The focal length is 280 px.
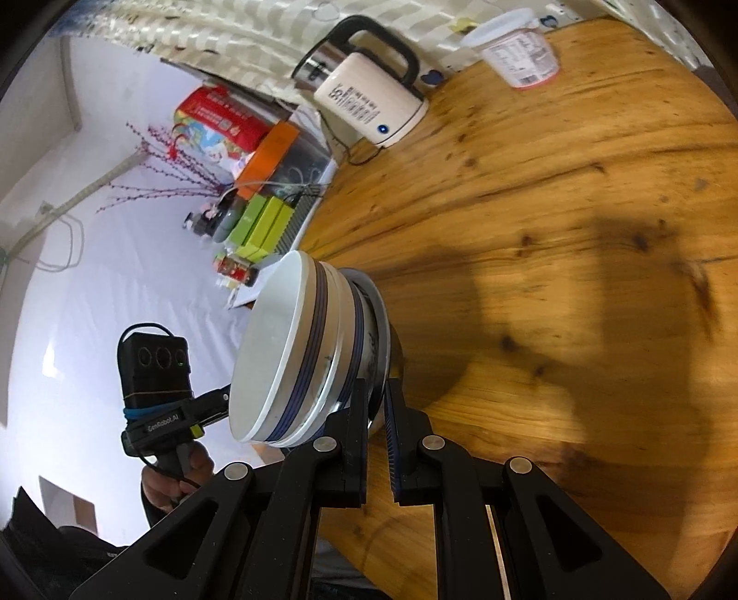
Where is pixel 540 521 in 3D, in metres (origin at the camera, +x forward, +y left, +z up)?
(0.042, -0.038, -0.046)

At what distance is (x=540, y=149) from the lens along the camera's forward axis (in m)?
0.192

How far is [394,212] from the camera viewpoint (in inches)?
13.67

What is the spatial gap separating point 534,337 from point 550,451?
7.0 centimetres

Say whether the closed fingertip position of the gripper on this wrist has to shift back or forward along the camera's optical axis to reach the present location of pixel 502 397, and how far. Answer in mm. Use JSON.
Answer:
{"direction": "forward", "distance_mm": 26}

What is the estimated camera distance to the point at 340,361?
4.52 inches

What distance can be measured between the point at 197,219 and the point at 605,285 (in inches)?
55.05

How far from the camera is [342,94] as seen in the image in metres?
0.378

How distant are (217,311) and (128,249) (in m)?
0.557

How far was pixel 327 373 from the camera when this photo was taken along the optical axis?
11.4cm

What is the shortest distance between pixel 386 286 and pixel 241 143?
71.1 centimetres

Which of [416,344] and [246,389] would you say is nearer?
[246,389]

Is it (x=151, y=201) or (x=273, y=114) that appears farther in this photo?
(x=151, y=201)

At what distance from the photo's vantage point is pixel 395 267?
0.299 metres

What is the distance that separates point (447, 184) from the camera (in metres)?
0.283

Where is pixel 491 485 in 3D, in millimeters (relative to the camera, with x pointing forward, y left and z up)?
(61, -33, -46)

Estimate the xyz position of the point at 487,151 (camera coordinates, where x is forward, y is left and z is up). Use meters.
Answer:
(0.249, -0.128, 0.174)

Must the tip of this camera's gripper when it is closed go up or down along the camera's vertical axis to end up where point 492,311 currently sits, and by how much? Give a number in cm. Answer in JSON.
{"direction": "up", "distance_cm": 3.8}

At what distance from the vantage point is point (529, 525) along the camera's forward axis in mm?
41

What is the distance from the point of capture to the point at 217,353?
1200mm

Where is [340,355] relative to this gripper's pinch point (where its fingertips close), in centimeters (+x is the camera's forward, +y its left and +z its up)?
(-1.4, 1.3, 2.0)

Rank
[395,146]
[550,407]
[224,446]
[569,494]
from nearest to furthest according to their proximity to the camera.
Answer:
[569,494], [550,407], [395,146], [224,446]

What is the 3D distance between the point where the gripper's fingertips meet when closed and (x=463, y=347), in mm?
93

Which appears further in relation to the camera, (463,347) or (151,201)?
(151,201)

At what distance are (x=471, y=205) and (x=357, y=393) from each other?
0.710 ft

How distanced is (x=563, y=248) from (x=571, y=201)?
4.3cm

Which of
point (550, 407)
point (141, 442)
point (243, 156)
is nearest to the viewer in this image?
point (550, 407)
